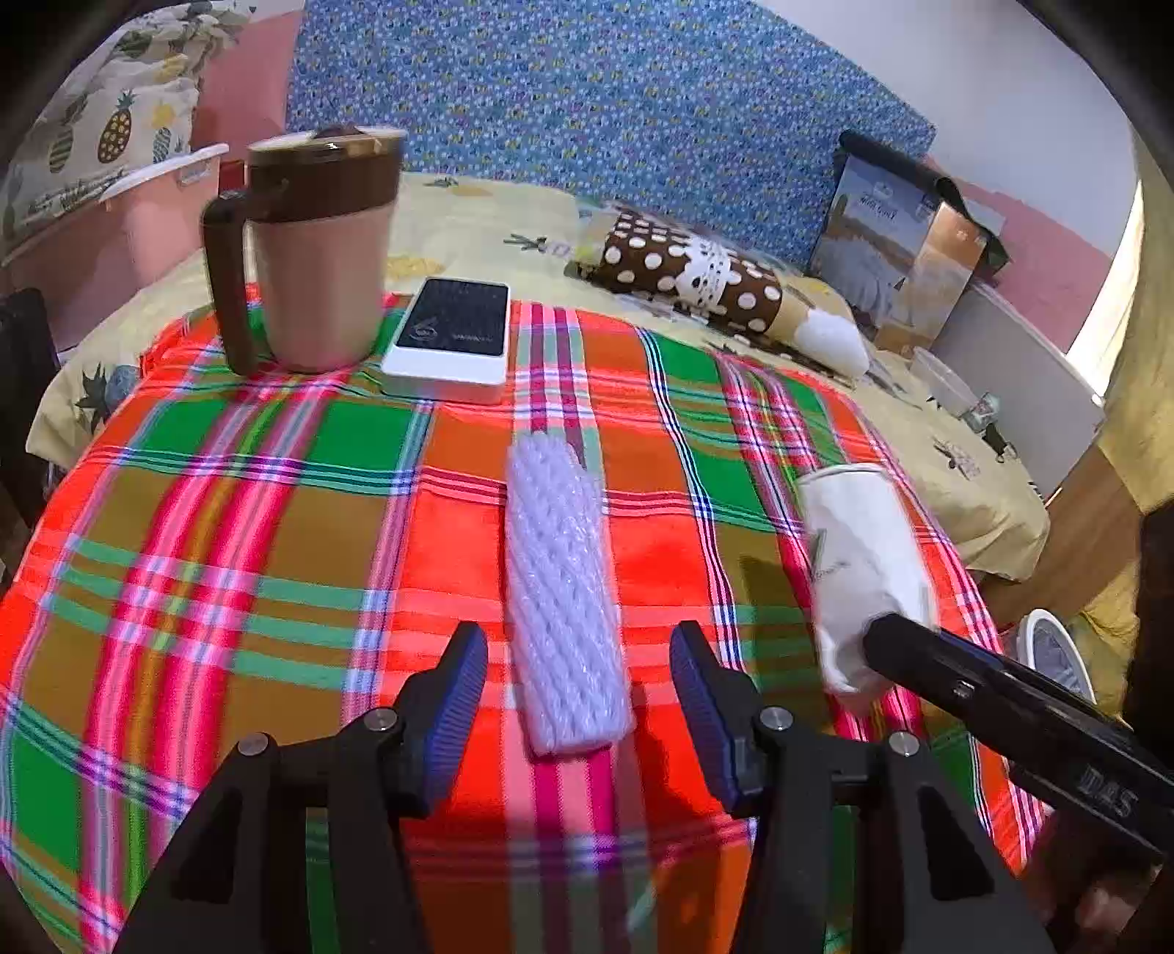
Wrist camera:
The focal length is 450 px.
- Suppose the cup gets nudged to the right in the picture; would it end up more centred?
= no
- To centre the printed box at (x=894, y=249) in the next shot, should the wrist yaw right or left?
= right
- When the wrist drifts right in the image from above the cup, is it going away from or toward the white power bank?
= away from
